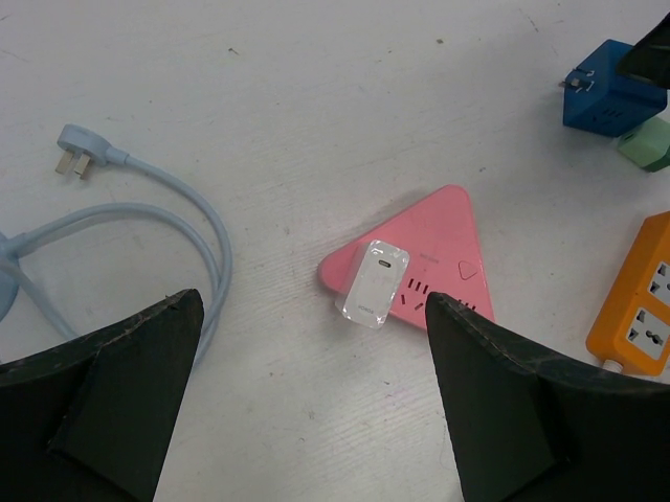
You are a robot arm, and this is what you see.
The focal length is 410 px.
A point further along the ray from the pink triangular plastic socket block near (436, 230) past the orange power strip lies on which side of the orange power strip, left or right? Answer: Right
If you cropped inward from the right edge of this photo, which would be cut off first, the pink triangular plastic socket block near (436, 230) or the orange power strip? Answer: The orange power strip
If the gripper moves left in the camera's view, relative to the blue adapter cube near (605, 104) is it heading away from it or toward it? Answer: Away from it
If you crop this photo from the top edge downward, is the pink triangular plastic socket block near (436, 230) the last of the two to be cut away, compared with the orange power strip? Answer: No
